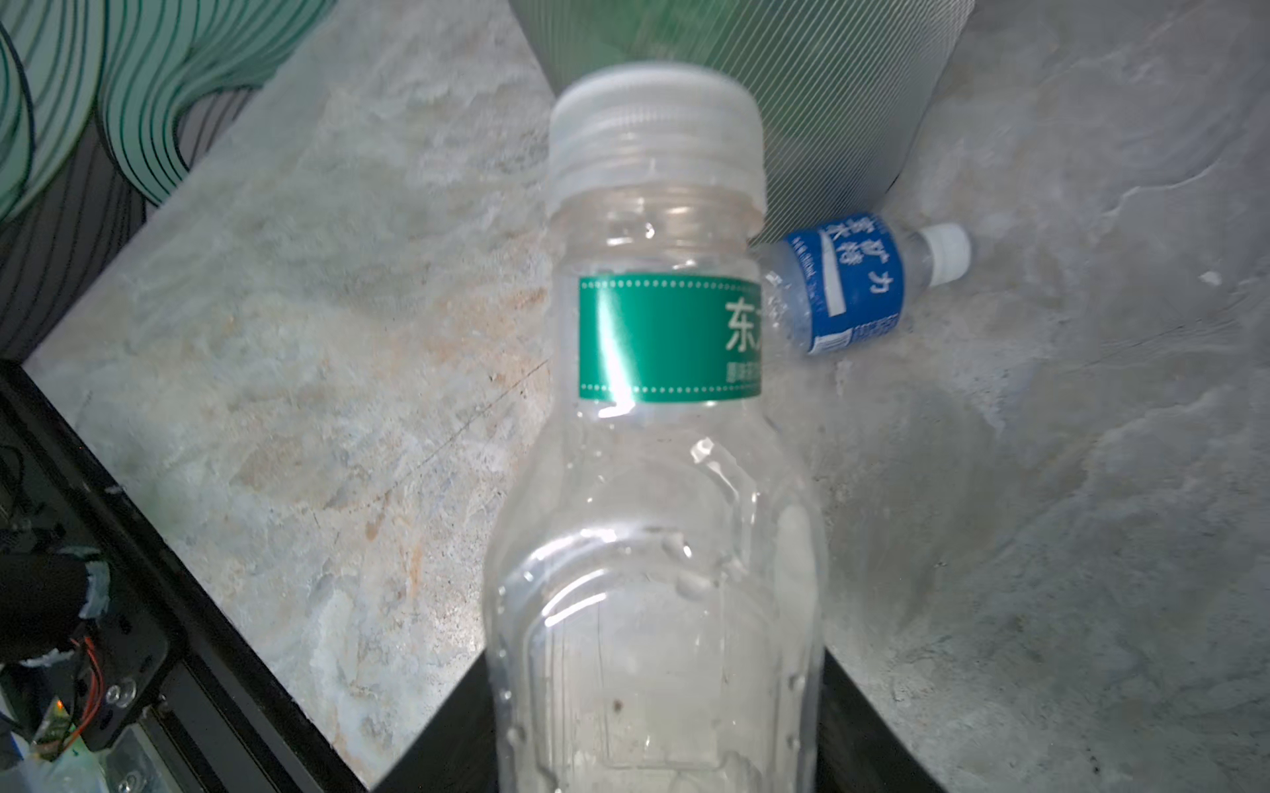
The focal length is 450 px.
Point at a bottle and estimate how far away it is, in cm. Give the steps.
Position in the image: (848, 271)
Edges: (849, 217), (883, 333)
Size in pixels = sqrt((883 - 849)^2 + (333 - 217)^2) = 121 px
Actual size: about 5.8 cm
Depth = focal length * actual size / size in pixels = 450 * 5.8 / 121 = 21.6 cm
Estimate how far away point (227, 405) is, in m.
0.355
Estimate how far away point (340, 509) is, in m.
0.305
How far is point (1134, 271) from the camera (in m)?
0.247
